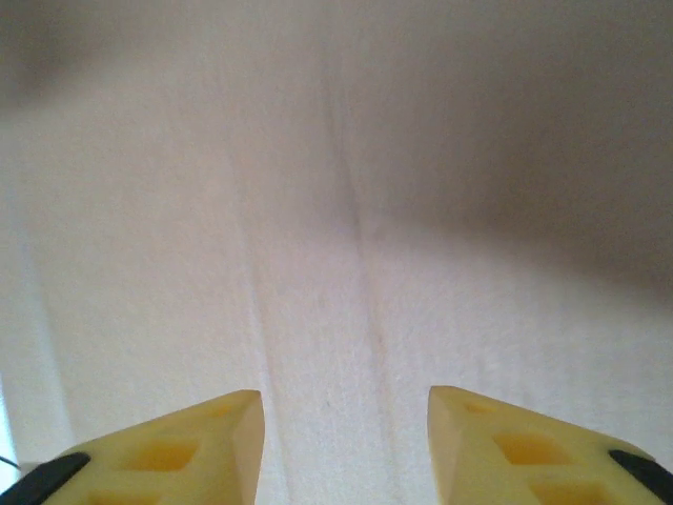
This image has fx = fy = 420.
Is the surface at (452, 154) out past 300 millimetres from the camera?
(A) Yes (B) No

B

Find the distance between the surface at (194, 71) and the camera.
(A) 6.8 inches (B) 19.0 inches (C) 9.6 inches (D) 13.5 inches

A

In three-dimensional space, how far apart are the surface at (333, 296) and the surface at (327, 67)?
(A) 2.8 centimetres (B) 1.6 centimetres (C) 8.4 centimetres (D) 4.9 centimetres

C

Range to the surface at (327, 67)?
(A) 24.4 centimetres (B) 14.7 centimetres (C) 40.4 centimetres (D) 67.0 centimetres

B

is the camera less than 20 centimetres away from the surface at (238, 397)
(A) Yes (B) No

A

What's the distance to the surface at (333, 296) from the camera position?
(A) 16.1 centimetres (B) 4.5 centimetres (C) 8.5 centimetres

A

